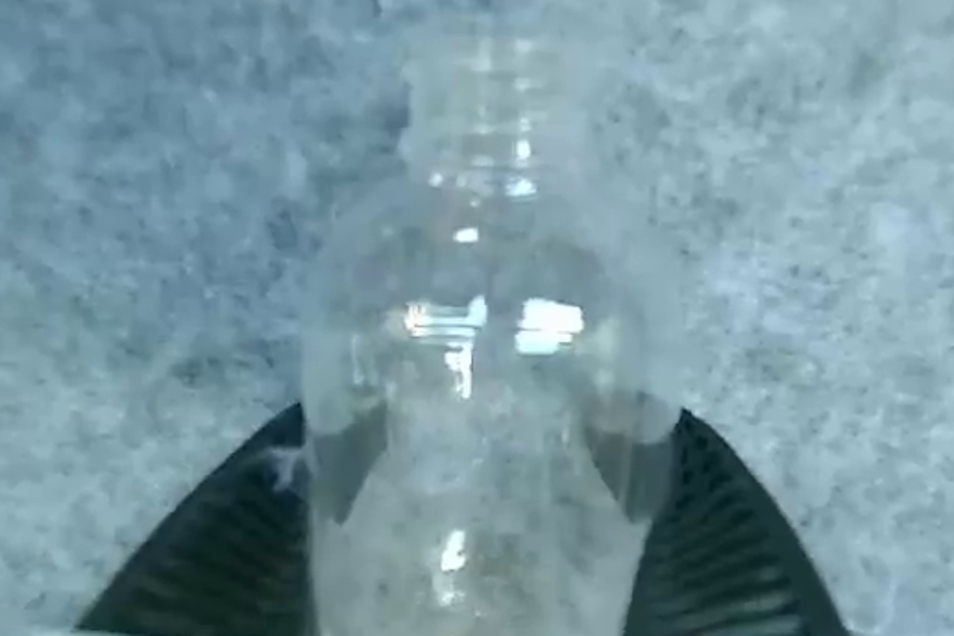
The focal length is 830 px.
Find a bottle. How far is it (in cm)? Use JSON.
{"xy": [490, 457], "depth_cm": 10.5}
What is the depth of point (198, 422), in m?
0.119
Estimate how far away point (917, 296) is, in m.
0.108
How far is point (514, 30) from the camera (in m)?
0.097
